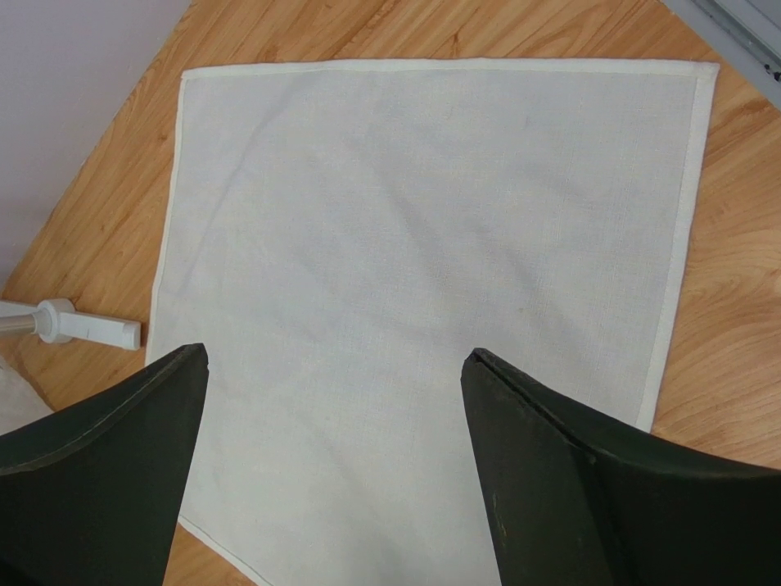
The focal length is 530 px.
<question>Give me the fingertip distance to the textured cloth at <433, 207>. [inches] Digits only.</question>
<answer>11</answer>
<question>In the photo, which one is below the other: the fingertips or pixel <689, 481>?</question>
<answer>pixel <689, 481></answer>
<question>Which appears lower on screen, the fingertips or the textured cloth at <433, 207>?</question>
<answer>the fingertips</answer>
